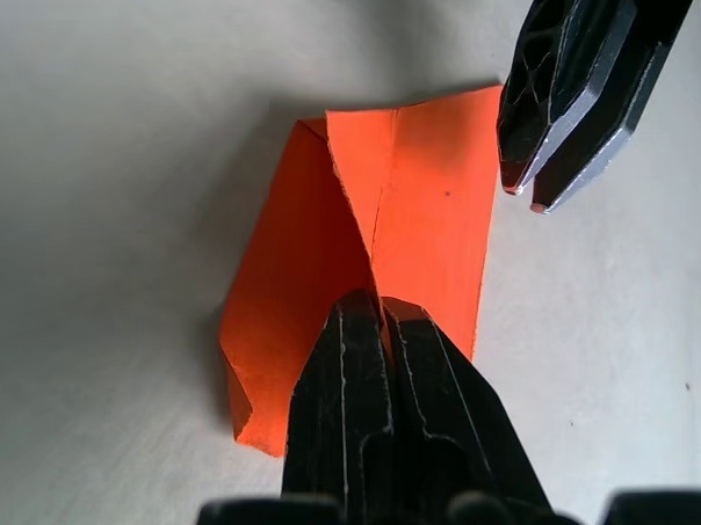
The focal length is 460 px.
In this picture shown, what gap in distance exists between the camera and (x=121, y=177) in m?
0.09

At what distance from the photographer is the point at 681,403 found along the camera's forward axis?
205 mm

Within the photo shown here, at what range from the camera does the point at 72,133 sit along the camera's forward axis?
89 millimetres

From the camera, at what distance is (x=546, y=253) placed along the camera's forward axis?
0.562ft

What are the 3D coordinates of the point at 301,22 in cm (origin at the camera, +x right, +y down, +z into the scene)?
(-1.4, -6.9, 12.7)

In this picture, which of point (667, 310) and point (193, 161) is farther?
point (667, 310)

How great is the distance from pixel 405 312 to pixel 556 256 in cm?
11.4

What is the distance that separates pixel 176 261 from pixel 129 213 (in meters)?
0.01

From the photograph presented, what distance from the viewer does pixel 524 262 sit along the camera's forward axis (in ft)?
0.54

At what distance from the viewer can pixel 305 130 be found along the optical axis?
11.9 centimetres

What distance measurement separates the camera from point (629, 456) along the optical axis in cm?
17.2

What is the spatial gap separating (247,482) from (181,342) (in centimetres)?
3.4

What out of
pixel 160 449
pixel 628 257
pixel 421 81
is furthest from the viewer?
pixel 628 257

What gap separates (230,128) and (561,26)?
0.305ft

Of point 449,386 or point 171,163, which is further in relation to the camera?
point 171,163

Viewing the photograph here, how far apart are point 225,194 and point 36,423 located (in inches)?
2.29

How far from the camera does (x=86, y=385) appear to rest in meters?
0.08

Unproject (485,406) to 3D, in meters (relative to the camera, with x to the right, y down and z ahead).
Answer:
(0.019, 0.020, 0.064)

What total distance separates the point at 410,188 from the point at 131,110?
0.247 feet

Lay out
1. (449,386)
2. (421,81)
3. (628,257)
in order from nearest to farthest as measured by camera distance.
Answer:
(449,386), (421,81), (628,257)

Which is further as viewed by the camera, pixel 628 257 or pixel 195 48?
pixel 628 257

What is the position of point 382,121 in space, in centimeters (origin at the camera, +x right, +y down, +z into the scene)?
(0.9, -4.1, 13.2)

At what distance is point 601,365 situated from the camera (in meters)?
0.17
